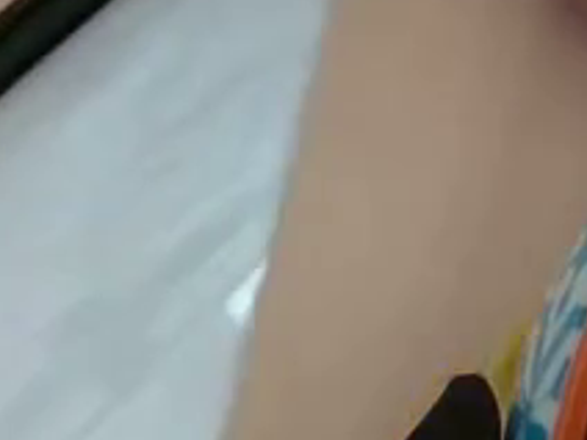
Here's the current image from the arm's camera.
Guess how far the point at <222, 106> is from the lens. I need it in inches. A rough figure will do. Around 16 inches.
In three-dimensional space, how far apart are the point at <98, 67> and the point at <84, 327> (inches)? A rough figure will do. Roughly 4 inches in a straight line.
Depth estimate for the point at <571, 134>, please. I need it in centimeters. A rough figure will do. About 26 centimeters.
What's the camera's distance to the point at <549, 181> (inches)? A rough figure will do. It's about 10 inches away.
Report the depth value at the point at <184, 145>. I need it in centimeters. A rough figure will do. Somewhere near 40 centimeters.
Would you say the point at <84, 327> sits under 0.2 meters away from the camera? No
